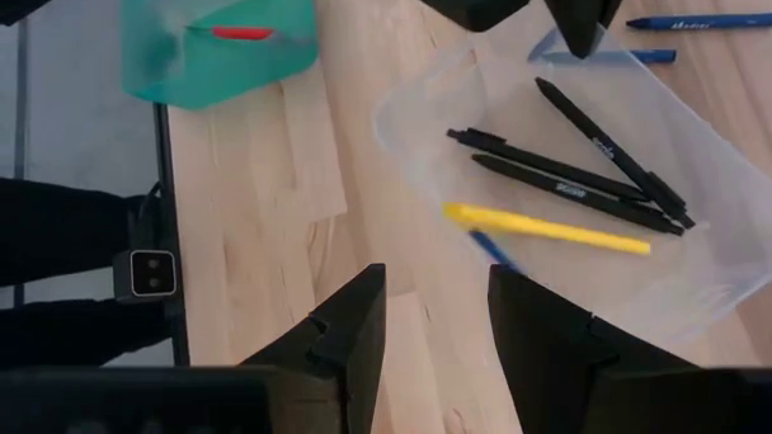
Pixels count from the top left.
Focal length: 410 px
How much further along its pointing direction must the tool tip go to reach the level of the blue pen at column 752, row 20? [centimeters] About 20.1 cm
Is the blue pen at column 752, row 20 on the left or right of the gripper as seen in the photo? Right
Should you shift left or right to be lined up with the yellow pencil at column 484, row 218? Right
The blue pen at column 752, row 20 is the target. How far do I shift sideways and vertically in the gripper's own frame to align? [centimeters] 22.0 cm right, then 7.7 cm up
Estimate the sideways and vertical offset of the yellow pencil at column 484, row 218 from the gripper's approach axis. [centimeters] 5.2 cm right, then 6.3 cm down
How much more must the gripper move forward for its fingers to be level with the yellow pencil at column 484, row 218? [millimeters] About 199 mm
